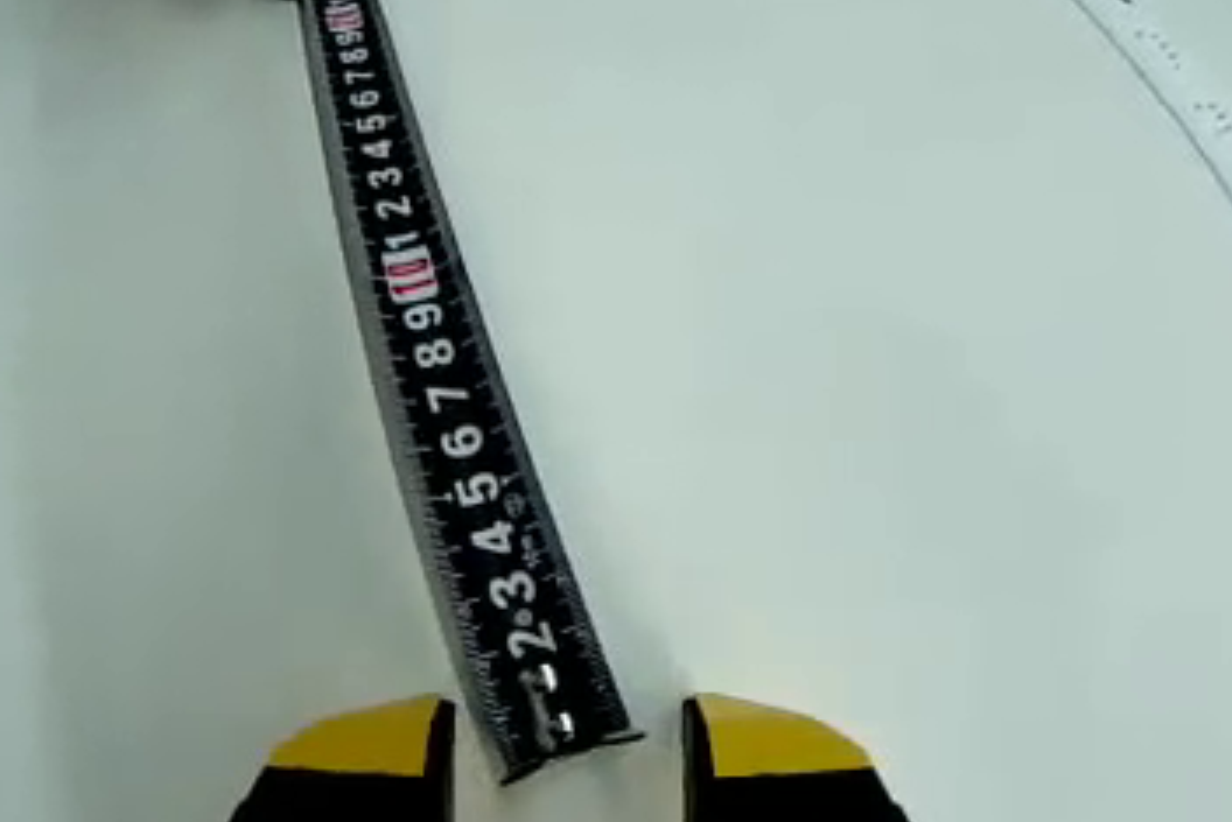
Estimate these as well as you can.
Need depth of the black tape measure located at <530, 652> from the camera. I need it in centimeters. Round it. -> It's 12 cm away.
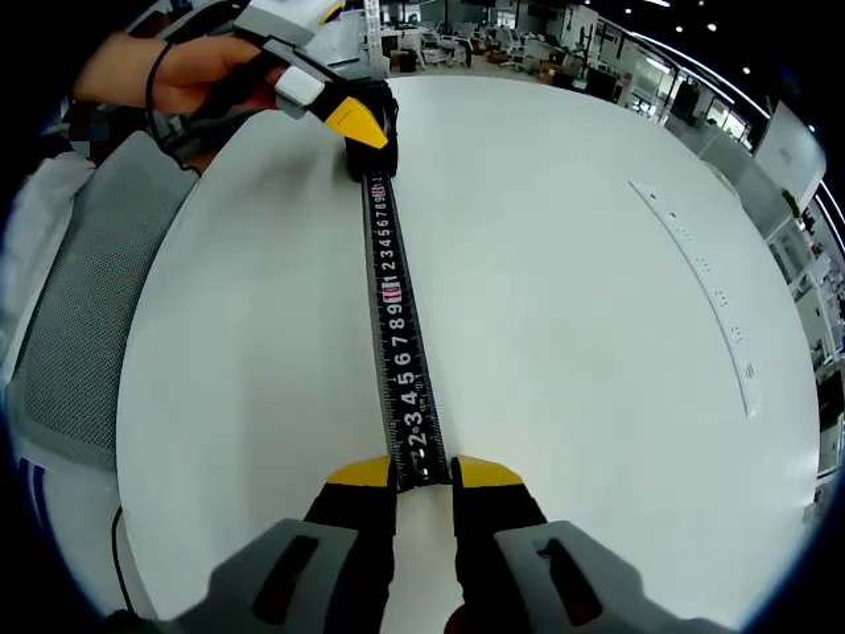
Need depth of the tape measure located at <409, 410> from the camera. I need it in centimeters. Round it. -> It's 12 cm away.
